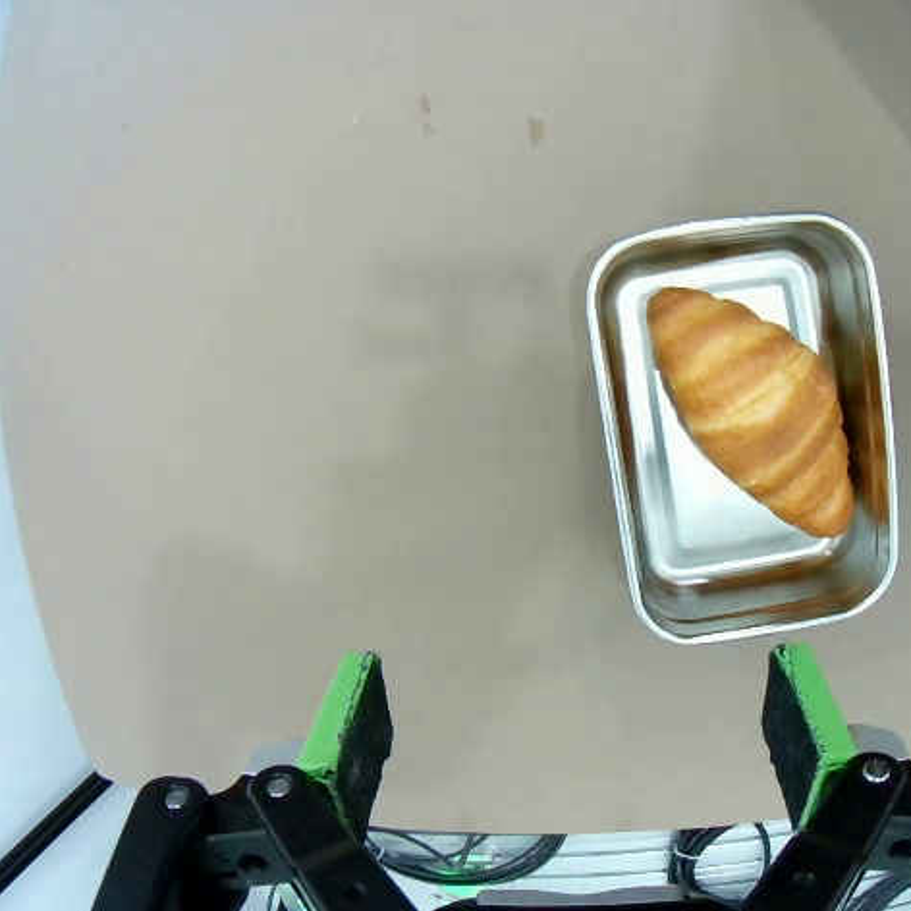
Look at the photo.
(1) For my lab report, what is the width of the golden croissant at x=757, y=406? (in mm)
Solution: 69 millimetres.
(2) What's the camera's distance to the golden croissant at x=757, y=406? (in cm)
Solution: 29.3 centimetres.
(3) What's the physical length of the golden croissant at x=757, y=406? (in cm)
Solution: 12.1 centimetres.
